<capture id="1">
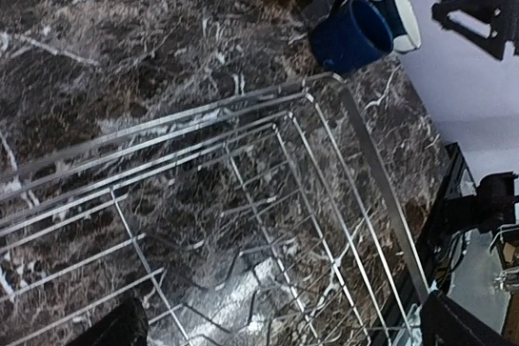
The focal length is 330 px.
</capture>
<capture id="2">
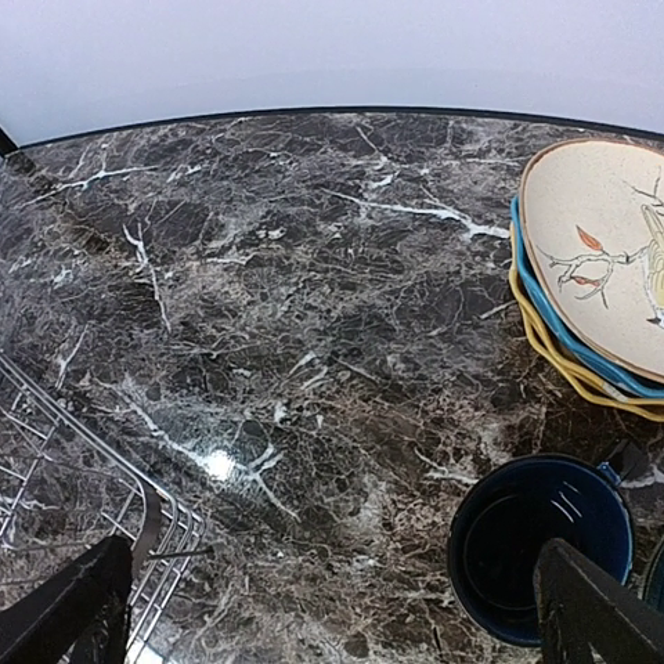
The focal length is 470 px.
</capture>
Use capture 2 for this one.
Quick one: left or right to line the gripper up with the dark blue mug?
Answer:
right
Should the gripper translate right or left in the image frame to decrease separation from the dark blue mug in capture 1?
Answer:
right
